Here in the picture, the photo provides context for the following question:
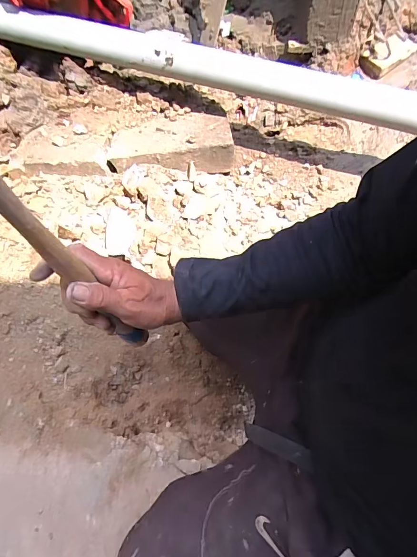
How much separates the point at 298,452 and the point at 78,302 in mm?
319

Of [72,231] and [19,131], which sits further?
[19,131]

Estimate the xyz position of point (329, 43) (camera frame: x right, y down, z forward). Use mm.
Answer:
(371, -719, 1115)

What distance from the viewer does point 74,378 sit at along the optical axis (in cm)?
77.3

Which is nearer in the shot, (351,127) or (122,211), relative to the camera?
(122,211)

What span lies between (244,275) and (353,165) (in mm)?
841

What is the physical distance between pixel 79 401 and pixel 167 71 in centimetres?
82.5

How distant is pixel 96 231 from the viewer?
0.903 m

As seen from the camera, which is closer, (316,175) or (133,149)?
(133,149)

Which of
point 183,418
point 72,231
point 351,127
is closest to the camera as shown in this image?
point 183,418

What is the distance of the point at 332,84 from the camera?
876mm

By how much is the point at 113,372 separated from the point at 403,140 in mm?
1049

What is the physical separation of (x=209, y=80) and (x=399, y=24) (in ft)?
2.593

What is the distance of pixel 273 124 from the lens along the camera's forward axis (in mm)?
1129

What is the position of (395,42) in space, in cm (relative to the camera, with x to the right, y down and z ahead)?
(60.5, -76.3, 117.9)

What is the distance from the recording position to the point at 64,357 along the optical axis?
807mm

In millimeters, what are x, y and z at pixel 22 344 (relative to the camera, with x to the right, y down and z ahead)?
(-420, 149, 821)

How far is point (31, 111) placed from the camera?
3.305ft

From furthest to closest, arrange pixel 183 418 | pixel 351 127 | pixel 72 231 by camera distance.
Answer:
pixel 351 127 → pixel 72 231 → pixel 183 418

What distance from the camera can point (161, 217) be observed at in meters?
0.897

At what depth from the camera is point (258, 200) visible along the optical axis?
100.9 centimetres

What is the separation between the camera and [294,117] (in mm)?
1120

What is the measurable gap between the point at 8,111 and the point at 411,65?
1.255 meters
